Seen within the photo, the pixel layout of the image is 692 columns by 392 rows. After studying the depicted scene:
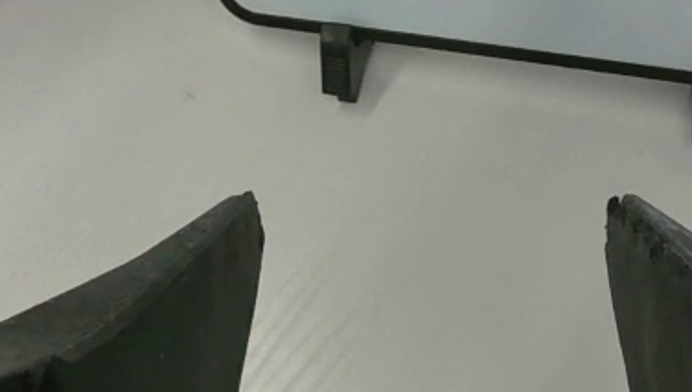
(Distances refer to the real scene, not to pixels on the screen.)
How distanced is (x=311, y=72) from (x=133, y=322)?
0.275m

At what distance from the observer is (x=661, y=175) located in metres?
0.316

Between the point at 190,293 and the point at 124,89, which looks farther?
the point at 124,89

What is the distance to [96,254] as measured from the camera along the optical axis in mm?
340

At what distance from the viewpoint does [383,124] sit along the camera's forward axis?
343mm

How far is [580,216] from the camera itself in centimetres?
31.5

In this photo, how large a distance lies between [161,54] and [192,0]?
31mm

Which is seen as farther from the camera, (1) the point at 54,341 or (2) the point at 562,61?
(2) the point at 562,61

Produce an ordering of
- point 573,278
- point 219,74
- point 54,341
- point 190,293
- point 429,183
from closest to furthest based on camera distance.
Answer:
1. point 54,341
2. point 190,293
3. point 573,278
4. point 429,183
5. point 219,74

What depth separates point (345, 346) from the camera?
0.310 metres

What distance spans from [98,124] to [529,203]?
0.627ft

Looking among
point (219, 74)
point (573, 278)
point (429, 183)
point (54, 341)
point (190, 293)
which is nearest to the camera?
point (54, 341)

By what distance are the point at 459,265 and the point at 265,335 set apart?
7.9cm

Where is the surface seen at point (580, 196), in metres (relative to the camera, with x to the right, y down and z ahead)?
(0.096, 0.000, 0.318)

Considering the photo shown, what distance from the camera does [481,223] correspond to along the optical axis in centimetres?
32.0

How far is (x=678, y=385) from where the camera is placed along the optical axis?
103 mm

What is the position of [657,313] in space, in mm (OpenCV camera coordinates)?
(45, 17, 111)

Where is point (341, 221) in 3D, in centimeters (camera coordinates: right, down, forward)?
(-0.1, 1.0, 33.0)

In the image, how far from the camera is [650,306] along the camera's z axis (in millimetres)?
114

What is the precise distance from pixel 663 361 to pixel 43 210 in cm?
29.6

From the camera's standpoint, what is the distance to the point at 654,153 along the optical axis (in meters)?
0.320

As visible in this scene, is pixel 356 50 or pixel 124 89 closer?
pixel 356 50
